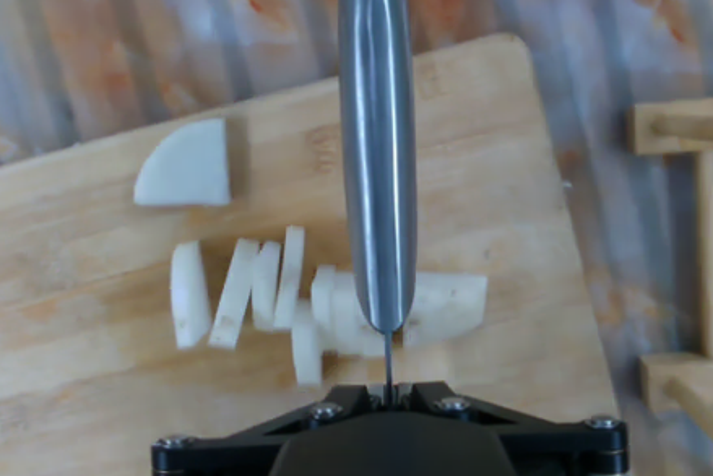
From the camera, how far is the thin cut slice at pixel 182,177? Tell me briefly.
Approximately 30.4 centimeters.
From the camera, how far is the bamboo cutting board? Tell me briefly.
Approximately 32.3 centimeters.
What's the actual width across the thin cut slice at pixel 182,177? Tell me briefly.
roughly 3.3 centimeters
